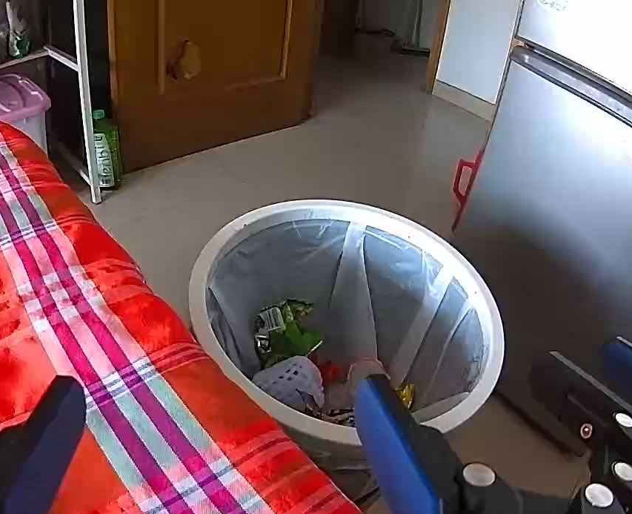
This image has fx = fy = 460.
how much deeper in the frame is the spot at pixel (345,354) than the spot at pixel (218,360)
211 mm
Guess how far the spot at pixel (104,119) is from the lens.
1087 mm
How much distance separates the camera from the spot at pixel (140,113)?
1191 mm
